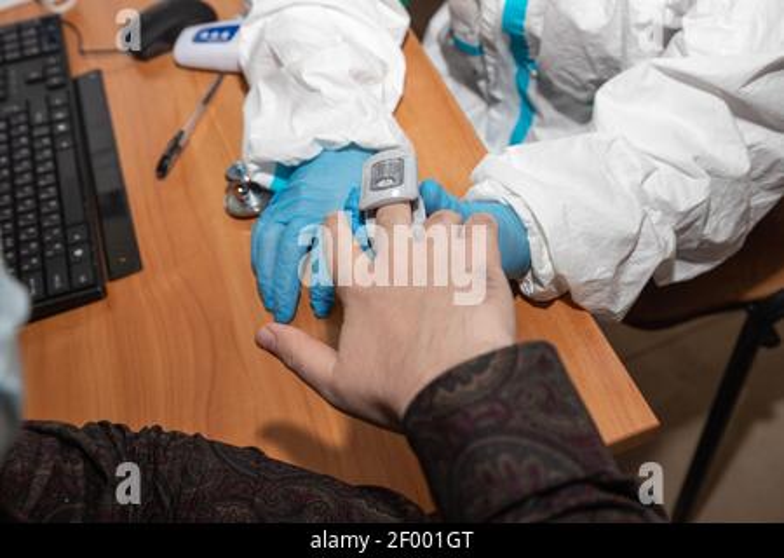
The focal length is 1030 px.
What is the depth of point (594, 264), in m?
0.93
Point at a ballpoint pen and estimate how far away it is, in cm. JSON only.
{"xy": [185, 131], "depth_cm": 109.3}
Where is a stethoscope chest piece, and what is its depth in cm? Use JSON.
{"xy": [244, 194], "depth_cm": 103.5}
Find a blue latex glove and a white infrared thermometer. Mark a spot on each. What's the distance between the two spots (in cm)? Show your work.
Blue latex glove: pixel (297, 220), depth ≈ 98.2 cm
White infrared thermometer: pixel (209, 46), depth ≈ 114.0 cm
Difference in the image plane ≈ 23.0 cm
Depth difference = 114.0 − 98.2 = 15.8 cm
Total distance = √(difference in the image plane² + depth difference²) = √(23.0² + 15.8²) = 27.9 cm
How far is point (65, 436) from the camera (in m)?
0.88
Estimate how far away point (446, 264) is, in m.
0.84
